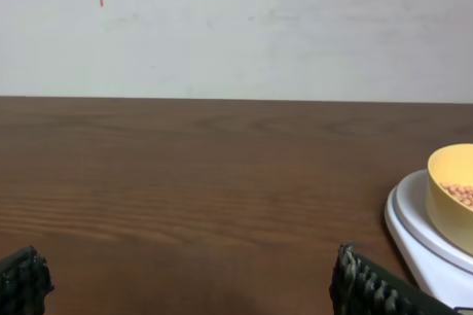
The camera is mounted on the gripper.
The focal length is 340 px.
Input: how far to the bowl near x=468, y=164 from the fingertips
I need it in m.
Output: Estimated at 0.331 metres.
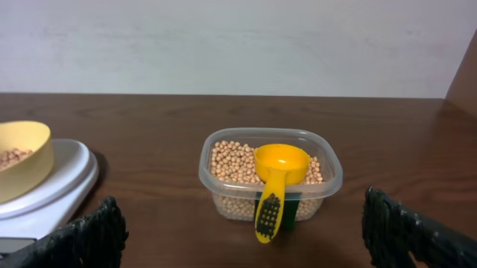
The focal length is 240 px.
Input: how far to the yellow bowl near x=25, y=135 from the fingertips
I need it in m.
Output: Estimated at 0.354 metres.
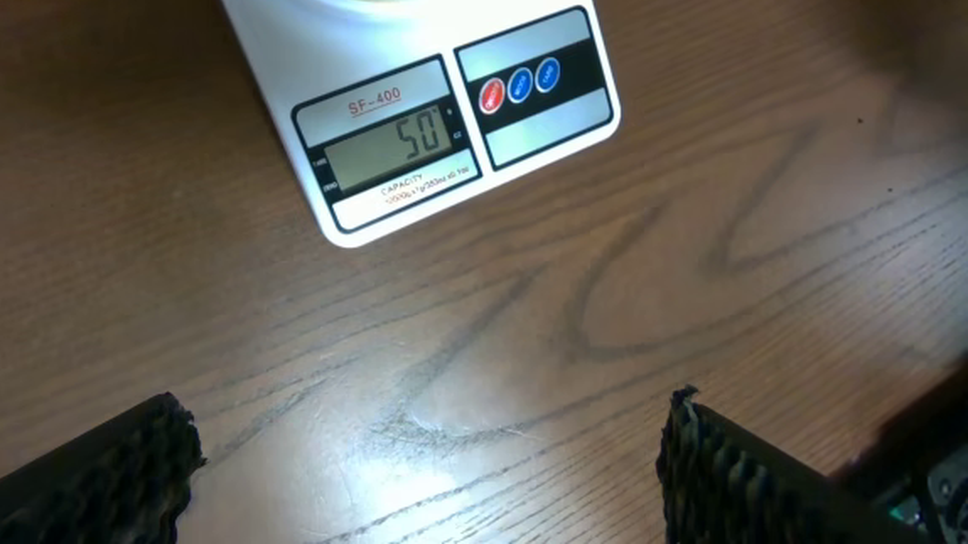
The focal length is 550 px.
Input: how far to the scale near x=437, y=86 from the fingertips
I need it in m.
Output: Estimated at 0.167 metres.
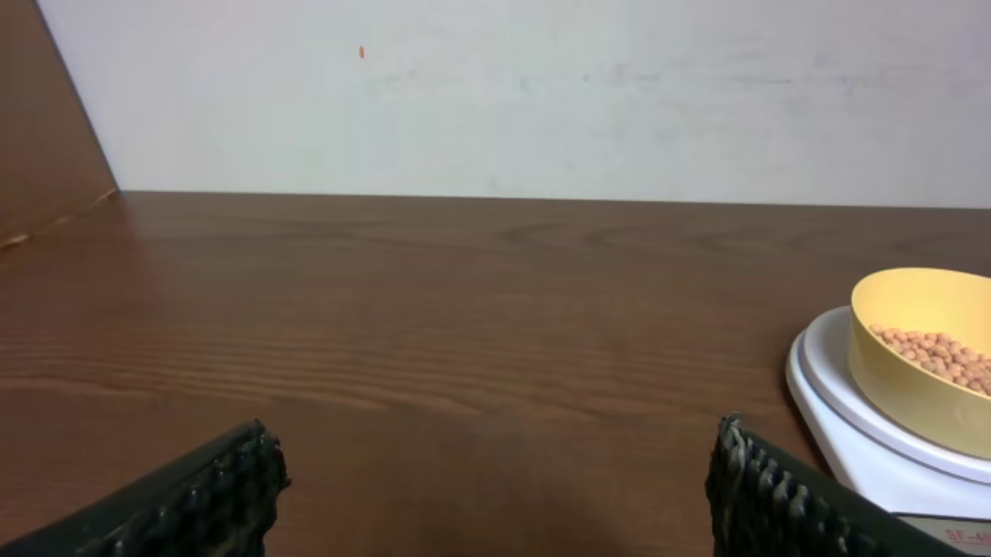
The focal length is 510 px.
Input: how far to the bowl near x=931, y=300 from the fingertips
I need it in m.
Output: Estimated at 0.337 metres.
